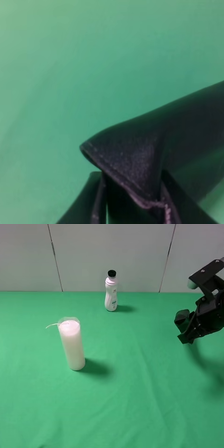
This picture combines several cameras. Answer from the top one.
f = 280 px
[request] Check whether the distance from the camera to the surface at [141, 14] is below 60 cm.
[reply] yep
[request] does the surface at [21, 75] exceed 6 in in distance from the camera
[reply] yep
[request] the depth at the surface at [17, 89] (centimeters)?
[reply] roughly 23.7 cm
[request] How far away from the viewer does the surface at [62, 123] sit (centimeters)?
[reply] roughly 23.7 cm
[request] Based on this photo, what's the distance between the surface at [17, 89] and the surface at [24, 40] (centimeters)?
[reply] roughly 4.4 cm
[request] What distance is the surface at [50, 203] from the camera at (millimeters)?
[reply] roughly 222 mm
